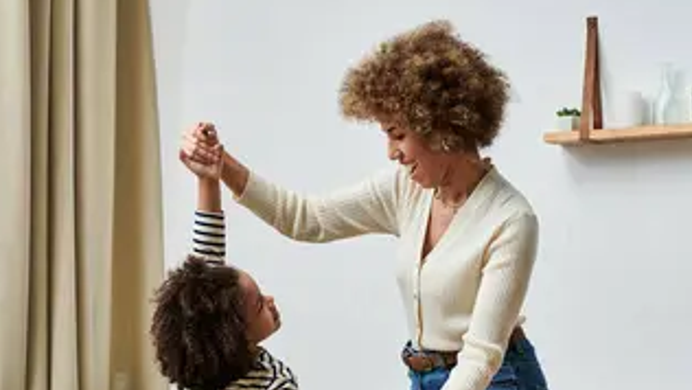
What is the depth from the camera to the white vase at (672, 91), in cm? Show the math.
Opposite edges: (670, 64), (669, 124)
True span across the view ≈ 13.6 cm
Apparent span = sqrt((670 - 669)^2 + (124 - 64)^2) = 60 px
Focal length ≈ 1990 px
Depth = focal length * true span / apparent span = 1990 * 13.6 / 60 = 451.1 cm
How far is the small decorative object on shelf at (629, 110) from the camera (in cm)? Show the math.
Opposite edges: (612, 108), (649, 108)
True span across the view ≈ 8.5 cm
Apparent span = 649 - 612 = 37 px
Depth = focal length * true span / apparent span = 1990 * 8.5 / 37 = 457.2 cm
